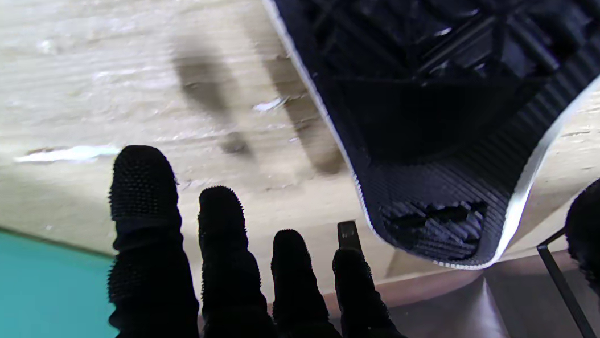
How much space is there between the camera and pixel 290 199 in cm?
20.5

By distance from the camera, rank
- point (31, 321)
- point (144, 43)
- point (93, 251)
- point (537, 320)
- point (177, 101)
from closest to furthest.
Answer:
point (144, 43)
point (177, 101)
point (31, 321)
point (93, 251)
point (537, 320)

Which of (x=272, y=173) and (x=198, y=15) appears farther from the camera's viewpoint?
(x=272, y=173)

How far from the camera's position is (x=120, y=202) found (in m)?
0.09

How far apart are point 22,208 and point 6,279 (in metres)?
0.04

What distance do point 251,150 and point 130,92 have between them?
60 millimetres

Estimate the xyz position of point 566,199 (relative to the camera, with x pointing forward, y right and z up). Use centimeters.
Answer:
(26.2, 22.9, -2.6)

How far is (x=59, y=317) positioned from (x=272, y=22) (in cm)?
21.3

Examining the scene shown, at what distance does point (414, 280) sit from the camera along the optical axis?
43.1 cm

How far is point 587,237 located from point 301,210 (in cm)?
16.1

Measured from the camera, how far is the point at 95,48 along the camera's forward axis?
104mm

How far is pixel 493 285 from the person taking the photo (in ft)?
1.42

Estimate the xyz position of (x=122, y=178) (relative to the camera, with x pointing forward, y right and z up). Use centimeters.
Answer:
(8.5, -4.8, -0.3)

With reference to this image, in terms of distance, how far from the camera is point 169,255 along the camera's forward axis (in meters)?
0.09

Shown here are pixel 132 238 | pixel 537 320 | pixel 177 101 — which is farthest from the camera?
pixel 537 320

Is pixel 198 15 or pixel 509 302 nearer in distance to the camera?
pixel 198 15

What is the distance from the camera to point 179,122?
13.6cm

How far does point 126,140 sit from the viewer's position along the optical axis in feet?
0.46

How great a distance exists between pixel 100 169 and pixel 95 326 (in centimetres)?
12.1

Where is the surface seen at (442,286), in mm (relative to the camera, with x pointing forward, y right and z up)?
(431, 200, -167)

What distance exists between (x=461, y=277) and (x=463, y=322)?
6.0 centimetres

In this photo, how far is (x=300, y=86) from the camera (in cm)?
13.1

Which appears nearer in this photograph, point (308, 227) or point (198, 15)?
point (198, 15)
